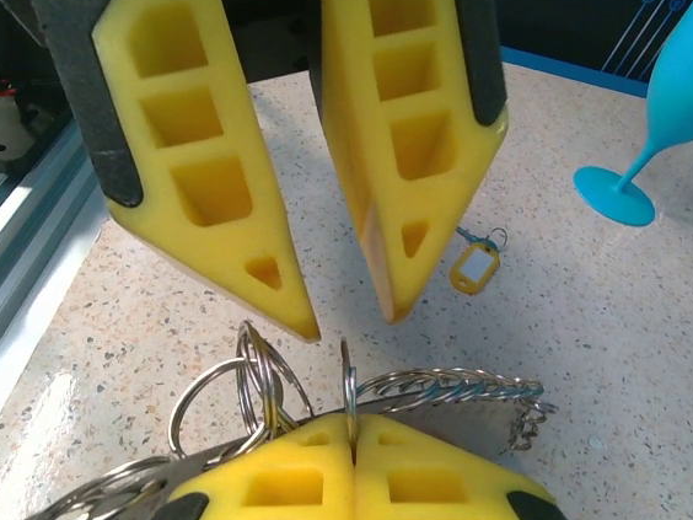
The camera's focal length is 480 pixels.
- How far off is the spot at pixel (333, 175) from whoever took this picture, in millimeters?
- The camera is 349 mm from the spot at pixel (333, 175).
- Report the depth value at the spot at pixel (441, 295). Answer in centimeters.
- It's 29.5 cm away.
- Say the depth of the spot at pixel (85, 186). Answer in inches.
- Estimated at 11.8 in.
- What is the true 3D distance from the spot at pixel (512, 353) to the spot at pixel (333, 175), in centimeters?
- Straight line: 17.2 cm.
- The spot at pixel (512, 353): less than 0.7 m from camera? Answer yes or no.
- yes
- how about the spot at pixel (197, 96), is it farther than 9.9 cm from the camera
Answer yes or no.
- no
